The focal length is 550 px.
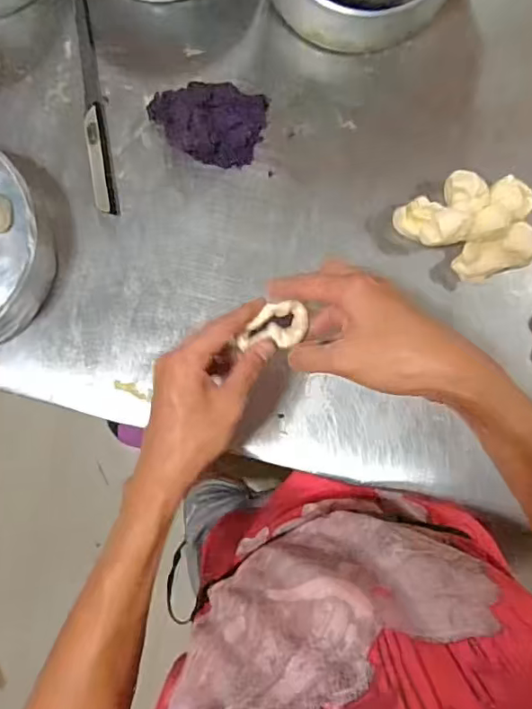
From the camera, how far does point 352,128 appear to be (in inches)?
22.82

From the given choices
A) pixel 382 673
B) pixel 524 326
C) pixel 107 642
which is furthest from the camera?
pixel 524 326

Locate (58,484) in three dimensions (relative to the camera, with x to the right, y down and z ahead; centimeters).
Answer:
(-69.0, 43.2, 177.9)

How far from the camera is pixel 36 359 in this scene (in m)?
0.57

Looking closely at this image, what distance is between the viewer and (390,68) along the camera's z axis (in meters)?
0.58

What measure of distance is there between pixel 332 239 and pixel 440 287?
0.393 feet

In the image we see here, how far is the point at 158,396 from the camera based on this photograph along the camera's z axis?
1.311 feet

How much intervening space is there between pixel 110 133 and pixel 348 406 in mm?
383

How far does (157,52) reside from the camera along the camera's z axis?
59.1 centimetres

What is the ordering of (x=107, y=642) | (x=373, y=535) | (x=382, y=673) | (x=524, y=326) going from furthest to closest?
1. (x=524, y=326)
2. (x=373, y=535)
3. (x=107, y=642)
4. (x=382, y=673)

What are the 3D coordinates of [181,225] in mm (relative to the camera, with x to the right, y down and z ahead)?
(-89, -135, 575)

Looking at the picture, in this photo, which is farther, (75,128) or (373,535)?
(75,128)

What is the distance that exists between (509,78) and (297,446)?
0.44 meters

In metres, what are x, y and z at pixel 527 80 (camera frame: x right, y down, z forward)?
(0.268, -0.282, 0.584)

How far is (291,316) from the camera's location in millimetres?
438

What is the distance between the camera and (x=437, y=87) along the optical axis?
575 millimetres

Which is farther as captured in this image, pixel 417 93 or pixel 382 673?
pixel 417 93

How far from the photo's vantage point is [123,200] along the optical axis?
58.1 cm

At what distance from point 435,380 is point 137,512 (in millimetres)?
218

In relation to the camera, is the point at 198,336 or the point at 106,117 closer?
the point at 198,336

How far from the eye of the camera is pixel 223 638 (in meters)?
0.33

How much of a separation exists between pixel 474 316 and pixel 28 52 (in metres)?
0.56

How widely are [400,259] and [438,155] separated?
0.11m
